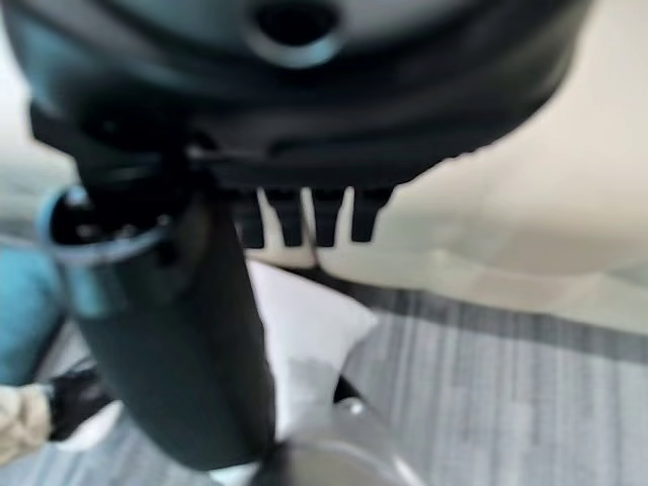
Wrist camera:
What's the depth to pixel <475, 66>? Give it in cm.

4.5 cm

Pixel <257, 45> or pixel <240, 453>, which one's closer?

Pixel <257, 45>

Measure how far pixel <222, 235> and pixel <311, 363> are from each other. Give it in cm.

47.3 cm

